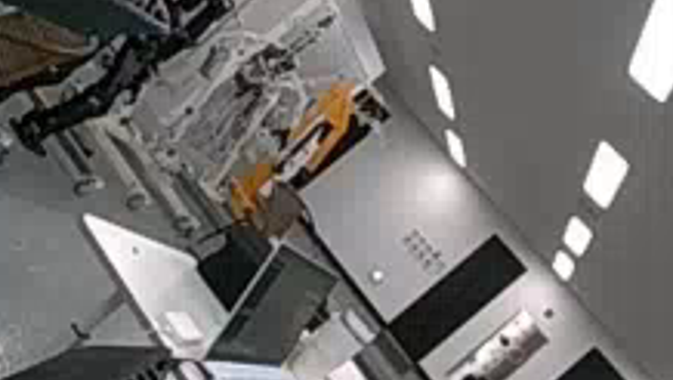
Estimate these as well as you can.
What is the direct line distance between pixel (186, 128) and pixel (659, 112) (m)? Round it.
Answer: 3.38 m.
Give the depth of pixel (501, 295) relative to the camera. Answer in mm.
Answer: 8917 mm.
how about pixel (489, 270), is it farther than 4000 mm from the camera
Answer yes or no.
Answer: Yes.
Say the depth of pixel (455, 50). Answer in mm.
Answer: 6243 mm.
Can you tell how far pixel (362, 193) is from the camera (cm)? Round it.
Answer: 892 cm.
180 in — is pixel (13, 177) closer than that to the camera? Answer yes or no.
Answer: Yes.
